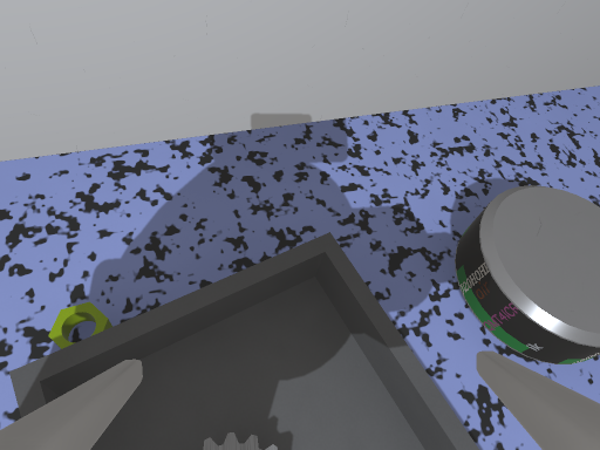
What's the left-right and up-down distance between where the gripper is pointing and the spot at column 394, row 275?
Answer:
4.4 cm right, then 0.9 cm up
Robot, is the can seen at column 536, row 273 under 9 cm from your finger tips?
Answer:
no
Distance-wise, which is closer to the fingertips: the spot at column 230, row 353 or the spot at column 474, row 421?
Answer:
the spot at column 230, row 353
